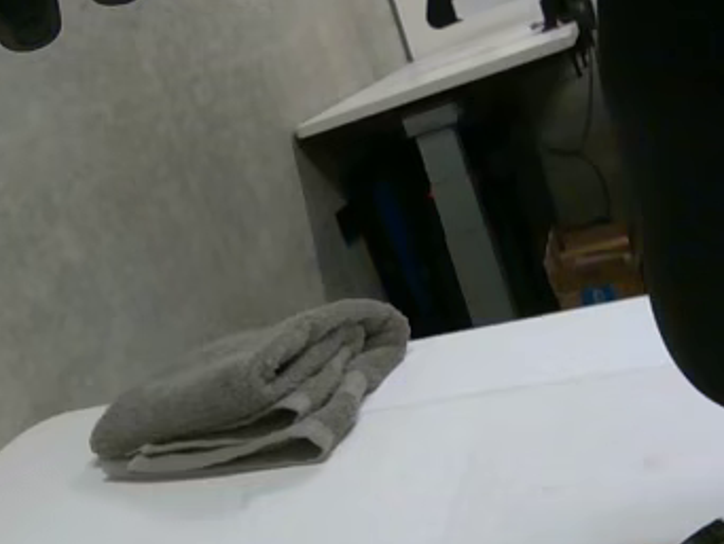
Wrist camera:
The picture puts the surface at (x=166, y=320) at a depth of 47.0 in.
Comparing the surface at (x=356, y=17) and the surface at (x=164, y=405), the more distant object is the surface at (x=356, y=17).
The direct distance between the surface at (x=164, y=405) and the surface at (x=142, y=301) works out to 20.8 in.
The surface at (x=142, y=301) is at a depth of 45.3 in.
